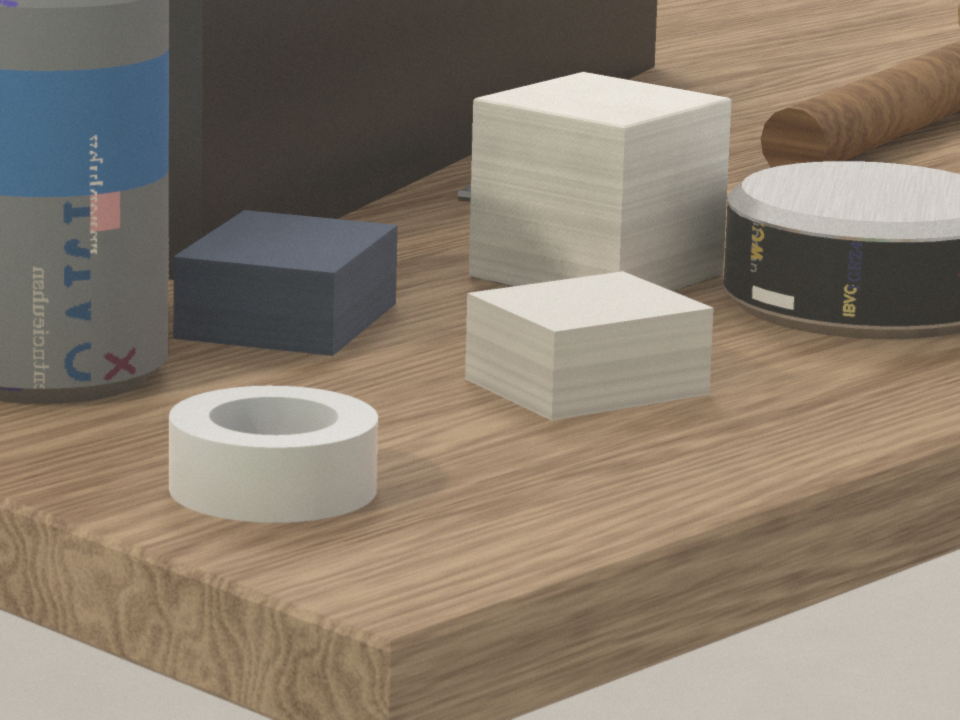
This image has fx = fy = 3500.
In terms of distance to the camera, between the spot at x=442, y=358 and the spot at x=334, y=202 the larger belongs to the spot at x=334, y=202.
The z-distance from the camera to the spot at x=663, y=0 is 1530 millimeters.
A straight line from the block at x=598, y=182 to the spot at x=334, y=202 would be 130 millimeters long.
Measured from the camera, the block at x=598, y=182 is 1031 millimeters away.
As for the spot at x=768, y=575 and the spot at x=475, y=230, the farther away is the spot at x=475, y=230.
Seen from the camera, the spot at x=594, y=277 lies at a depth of 977 millimeters.
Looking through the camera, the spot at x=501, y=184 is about 1053 millimeters away.
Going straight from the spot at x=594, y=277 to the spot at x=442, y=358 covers 49 millimeters.
